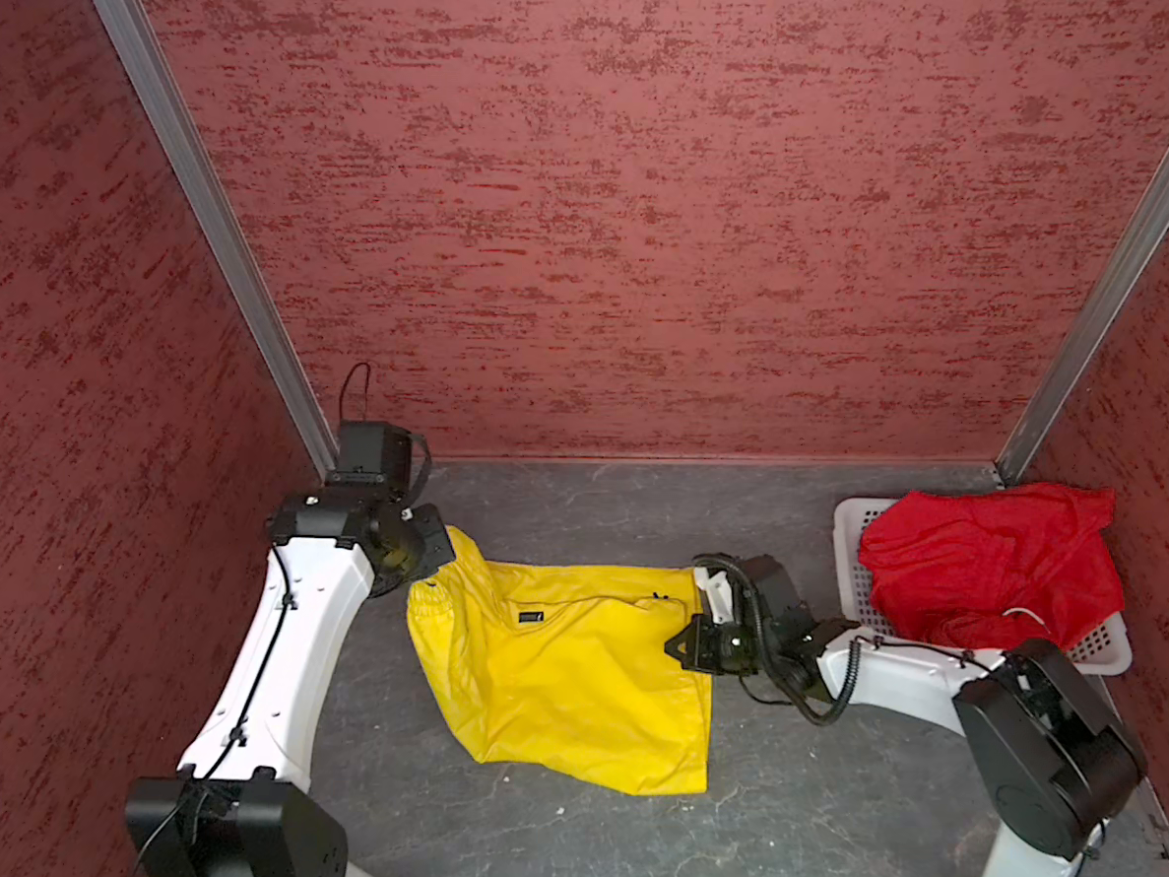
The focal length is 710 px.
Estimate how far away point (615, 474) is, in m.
1.236
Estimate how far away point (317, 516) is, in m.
0.543
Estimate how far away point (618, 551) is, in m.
1.123
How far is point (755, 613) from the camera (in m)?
0.746
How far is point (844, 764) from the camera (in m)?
0.905
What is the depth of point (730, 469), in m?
1.247
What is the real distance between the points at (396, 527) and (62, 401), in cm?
39.0
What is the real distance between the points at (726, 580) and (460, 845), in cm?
44.4
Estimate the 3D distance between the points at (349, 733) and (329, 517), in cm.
49.4
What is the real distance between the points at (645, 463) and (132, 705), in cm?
80.7
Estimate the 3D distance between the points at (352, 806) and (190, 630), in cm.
30.3
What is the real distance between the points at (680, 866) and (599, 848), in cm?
9.6
